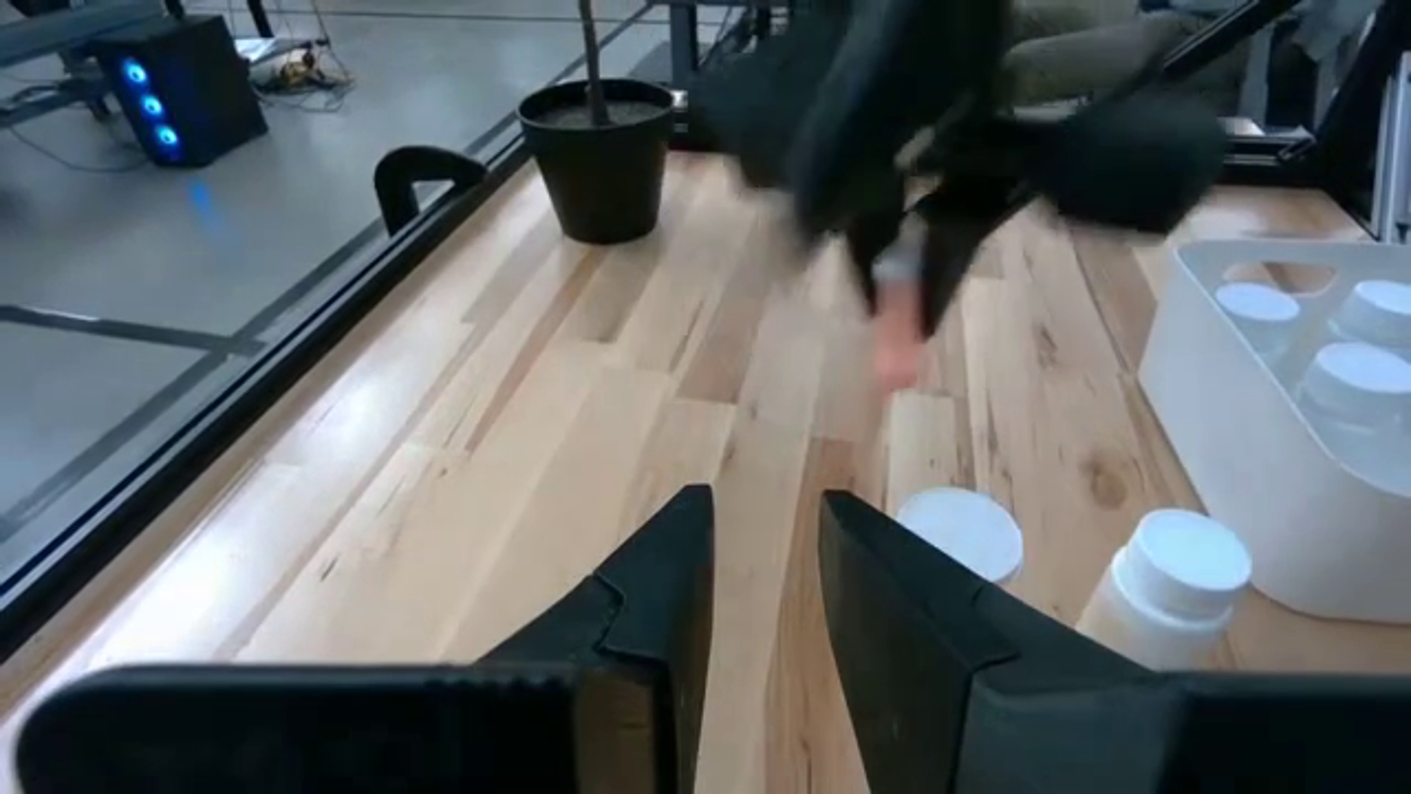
In the real world, how wide is the black pot, in inches? -> 3.8 in.
what is distance of the black pot to the camera
In inches, please. -> 20.2 in.
